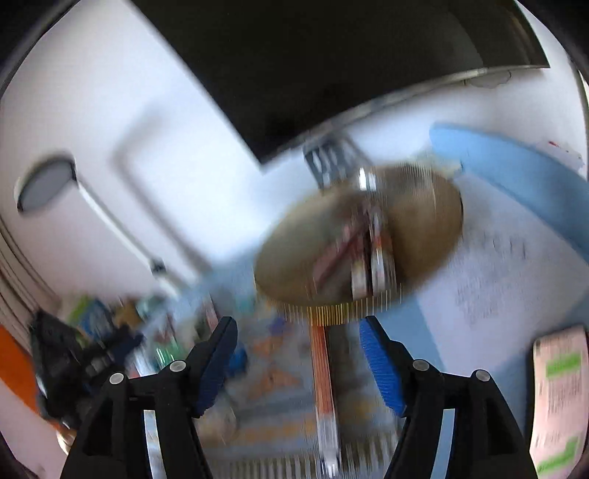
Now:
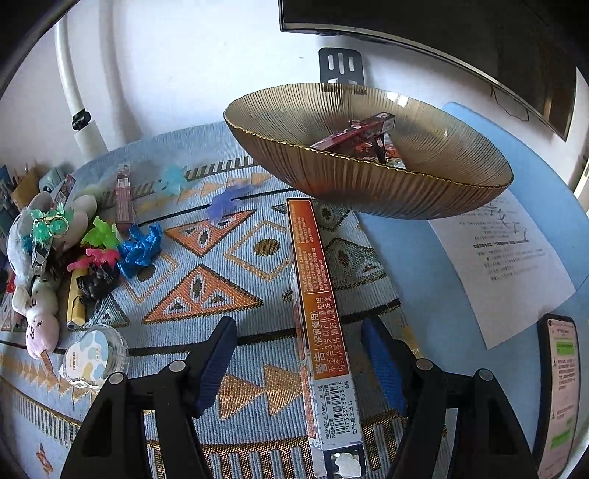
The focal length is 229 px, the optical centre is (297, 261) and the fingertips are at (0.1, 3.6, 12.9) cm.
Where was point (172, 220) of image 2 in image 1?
[251, 336]
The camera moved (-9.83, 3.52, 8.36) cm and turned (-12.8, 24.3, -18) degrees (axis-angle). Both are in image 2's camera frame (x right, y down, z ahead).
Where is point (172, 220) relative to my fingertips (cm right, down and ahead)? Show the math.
Match in image 1: (251, 336)
Lens distortion: too large to triangulate
Depth ~ 18.6 cm
Right of the camera ~ -11.5 cm
Down from the camera ~ -3.8 cm
From the fingertips = (right, down, depth) - fingertips = (-11.5, -3.8, 18.6) - (0.1, 3.6, 12.9) = (-11.6, -7.4, 5.7) cm
Between the fingers? no
